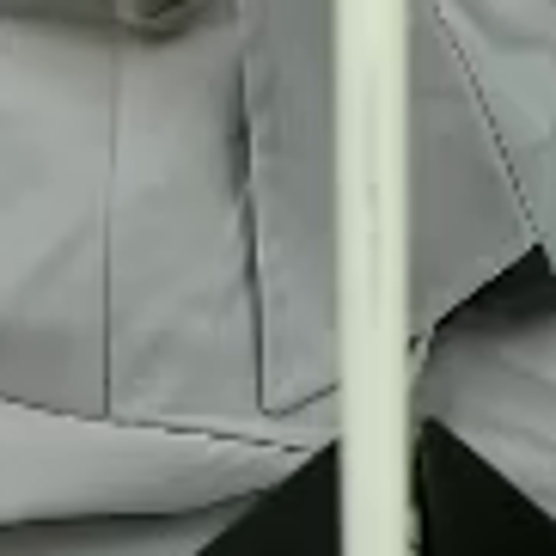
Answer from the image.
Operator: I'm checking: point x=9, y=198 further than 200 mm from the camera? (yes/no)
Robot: yes
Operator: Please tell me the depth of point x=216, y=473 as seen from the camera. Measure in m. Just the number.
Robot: 0.338
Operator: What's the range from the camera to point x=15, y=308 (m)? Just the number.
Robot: 0.337
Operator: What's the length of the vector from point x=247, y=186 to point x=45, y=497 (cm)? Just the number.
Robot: 8.5
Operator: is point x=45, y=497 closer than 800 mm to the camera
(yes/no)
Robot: yes
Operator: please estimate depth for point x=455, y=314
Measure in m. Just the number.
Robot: 0.359
